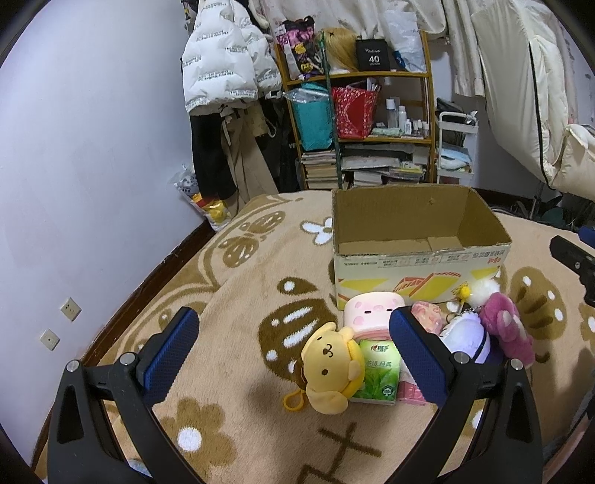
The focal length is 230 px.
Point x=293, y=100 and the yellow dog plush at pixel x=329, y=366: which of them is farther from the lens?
Point x=293, y=100
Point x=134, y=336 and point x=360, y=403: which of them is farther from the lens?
Point x=134, y=336
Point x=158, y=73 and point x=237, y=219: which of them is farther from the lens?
Point x=158, y=73
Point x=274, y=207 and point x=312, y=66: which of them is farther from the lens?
Point x=312, y=66
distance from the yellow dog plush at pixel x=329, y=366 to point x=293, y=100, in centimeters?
Approx. 102.9 centimetres
